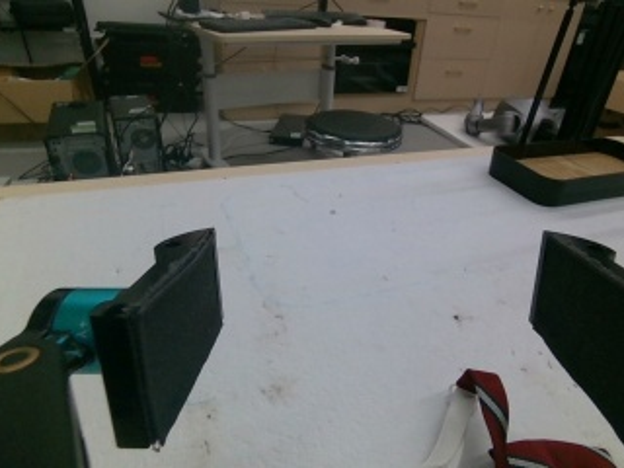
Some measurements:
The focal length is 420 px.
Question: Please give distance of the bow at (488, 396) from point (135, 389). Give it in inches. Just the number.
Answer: 6.5

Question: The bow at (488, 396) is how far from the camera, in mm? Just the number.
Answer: 185

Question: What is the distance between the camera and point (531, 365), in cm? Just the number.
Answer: 23.8

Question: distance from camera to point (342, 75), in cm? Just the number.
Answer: 270.2

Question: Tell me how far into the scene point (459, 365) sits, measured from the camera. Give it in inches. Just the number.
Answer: 9.4

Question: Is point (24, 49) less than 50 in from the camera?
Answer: no

